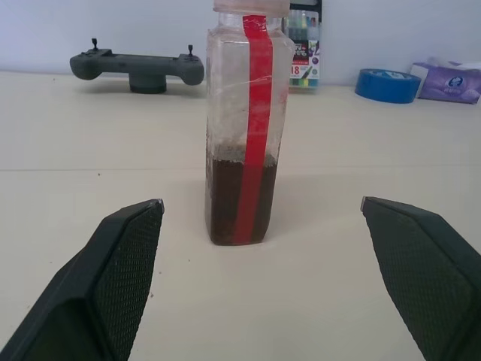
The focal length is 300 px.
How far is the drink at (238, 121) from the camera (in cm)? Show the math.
Actual size: about 4.8 cm
Edges: (206, 121), (283, 123)
Size in the image = sqrt((283 - 206)^2 + (123 - 121)^2) = 77 px
Distance = focal length * actual size / size in the image = 300 * 4.8 / 77 = 18.7 cm
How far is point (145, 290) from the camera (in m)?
0.084
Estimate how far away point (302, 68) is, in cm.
58.8
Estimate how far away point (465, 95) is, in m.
0.627
